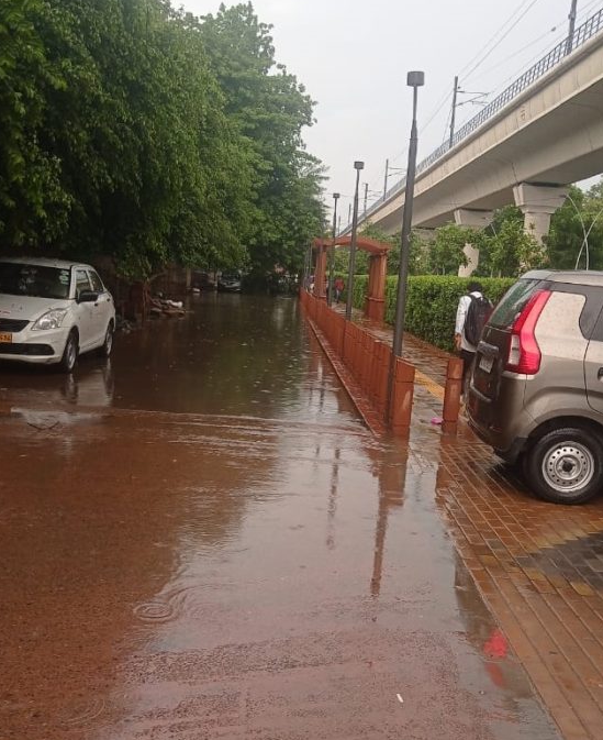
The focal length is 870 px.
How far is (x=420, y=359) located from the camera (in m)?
20.3

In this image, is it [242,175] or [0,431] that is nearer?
[0,431]

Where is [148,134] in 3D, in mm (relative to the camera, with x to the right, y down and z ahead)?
(-2408, -3708, 13776)

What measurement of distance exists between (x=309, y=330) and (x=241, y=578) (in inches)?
934

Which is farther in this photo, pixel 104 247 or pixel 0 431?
pixel 104 247

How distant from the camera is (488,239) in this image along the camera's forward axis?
34.7 metres

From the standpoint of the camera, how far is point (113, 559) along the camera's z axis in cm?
522

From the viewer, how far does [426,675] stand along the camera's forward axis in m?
3.96

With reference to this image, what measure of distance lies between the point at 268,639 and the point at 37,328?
855cm

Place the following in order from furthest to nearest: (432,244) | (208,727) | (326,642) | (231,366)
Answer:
(432,244)
(231,366)
(326,642)
(208,727)

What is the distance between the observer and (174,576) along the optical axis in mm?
4983

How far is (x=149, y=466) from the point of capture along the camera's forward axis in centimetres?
758

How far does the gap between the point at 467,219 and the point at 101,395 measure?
34160 mm

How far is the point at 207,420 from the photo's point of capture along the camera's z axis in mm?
9993

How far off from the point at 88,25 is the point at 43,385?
4865 mm

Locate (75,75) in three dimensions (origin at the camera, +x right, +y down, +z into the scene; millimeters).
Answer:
(-2839, -3693, 10968)

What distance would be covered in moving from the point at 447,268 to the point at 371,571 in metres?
37.4

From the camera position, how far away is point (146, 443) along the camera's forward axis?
27.9 feet

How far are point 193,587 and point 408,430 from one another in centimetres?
562

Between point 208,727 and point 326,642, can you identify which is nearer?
point 208,727

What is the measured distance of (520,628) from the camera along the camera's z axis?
462cm

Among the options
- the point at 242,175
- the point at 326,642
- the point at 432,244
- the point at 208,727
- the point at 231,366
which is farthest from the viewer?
the point at 432,244

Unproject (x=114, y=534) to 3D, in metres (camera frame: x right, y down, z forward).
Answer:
(-1.22, 1.07, 5.68)
